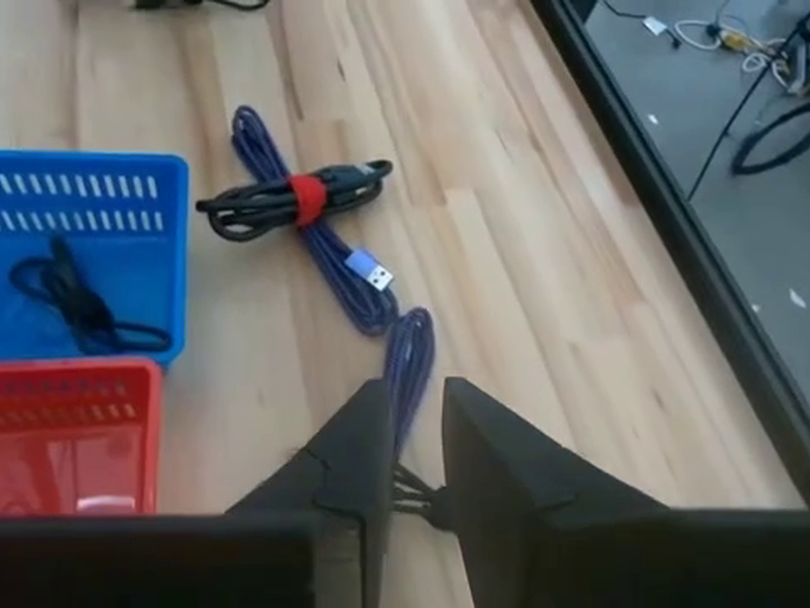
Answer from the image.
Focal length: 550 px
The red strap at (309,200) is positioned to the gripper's left.
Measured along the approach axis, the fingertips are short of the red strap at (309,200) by 215 mm.
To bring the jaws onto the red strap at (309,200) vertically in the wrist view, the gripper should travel 4 mm up.
